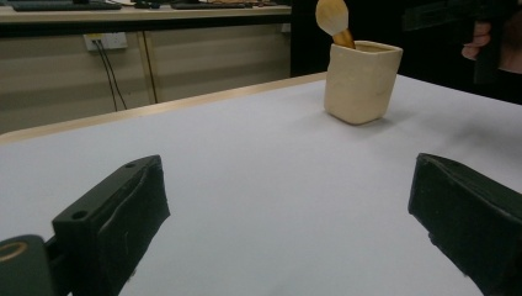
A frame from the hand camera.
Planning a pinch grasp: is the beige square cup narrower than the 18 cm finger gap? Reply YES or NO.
YES

